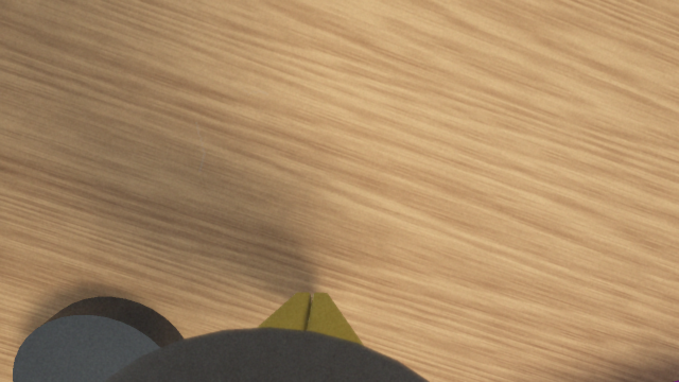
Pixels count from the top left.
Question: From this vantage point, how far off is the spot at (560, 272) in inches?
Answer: Looking through the camera, the spot at (560, 272) is about 5.2 in away.

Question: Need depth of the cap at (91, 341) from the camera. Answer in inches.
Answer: Relative to the camera, the cap at (91, 341) sits at a depth of 5.0 in.

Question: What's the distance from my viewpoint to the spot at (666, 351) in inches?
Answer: The range from the camera to the spot at (666, 351) is 5.5 in.

